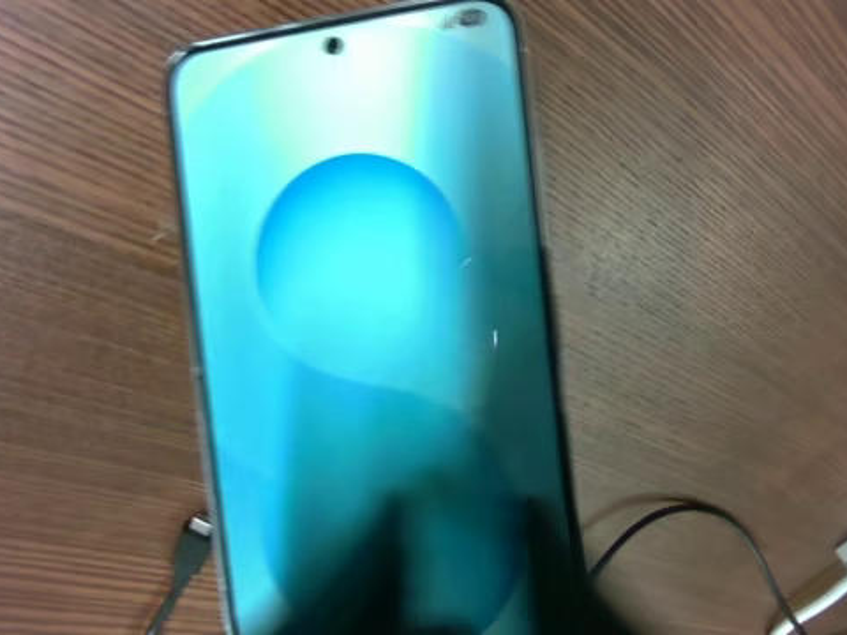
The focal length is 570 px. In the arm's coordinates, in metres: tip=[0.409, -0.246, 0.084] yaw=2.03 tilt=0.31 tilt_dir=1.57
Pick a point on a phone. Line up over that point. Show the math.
Phone: at (371, 316)
Where the gripper would land: (455, 484)
Offset right in the image ~ -0.010 m
Offset up in the image ~ 0.025 m
Image right, in the arm's axes = (cos(yaw), sin(yaw)) = (cos(2.03), sin(2.03)) = (-0.443, 0.896)
Image up, in the arm's axes = (-sin(yaw), cos(yaw)) = (-0.896, -0.443)
Move = offset right * image right + offset up * image up = -0.010 * (-0.443, 0.896) + 0.025 * (-0.896, -0.443) = (-0.018, -0.020) m
Goal = tip + move = (0.409, -0.246) + (-0.018, -0.020) = (0.391, -0.266) m
Length of the move = sqrt((-0.018)**2 + (-0.020)**2) = 0.027 m
Lined up before moving (within 0.02 m)? 0.027 >= 0.02, so no
